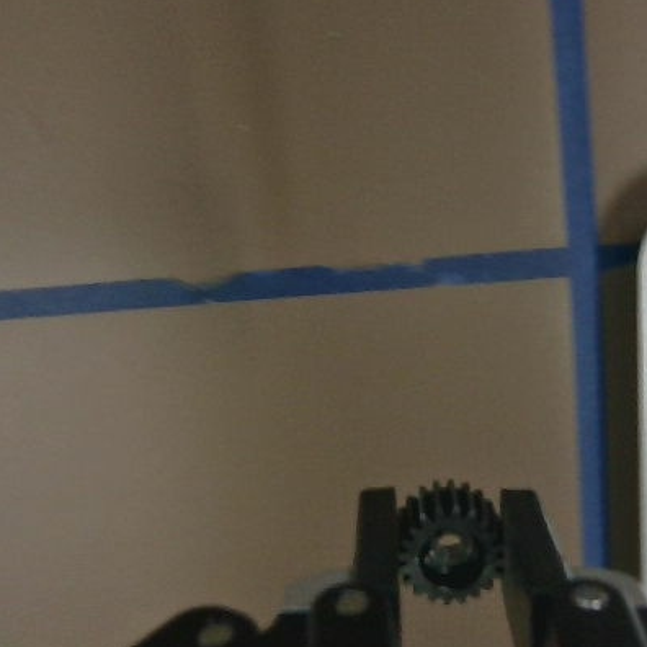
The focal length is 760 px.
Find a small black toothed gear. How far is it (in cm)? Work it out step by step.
Pixel: (451, 551)
Opposite edges: (451, 481), (451, 600)
Apparent span = 600 − 481 = 119 px
Physical span ≈ 2.2 cm
Depth = focal length × physical span / apparent span = 760 × 2.2 / 119 = 14.1 cm
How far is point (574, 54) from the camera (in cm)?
23.2
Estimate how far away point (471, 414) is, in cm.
26.3
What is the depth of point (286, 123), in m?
0.238
